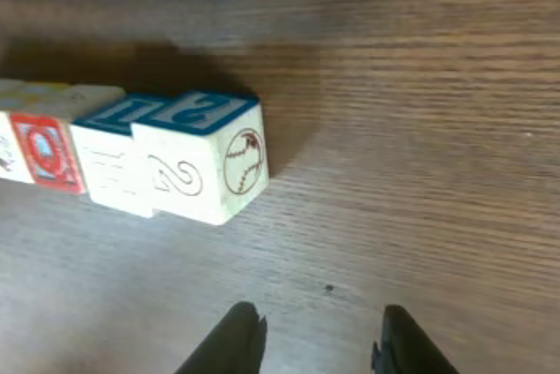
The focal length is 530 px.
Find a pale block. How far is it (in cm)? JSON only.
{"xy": [199, 144], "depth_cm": 14.9}
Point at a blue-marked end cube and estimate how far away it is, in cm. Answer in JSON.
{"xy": [117, 122], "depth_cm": 17.3}
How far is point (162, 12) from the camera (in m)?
0.175
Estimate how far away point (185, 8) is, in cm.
17.0
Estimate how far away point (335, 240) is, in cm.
18.1
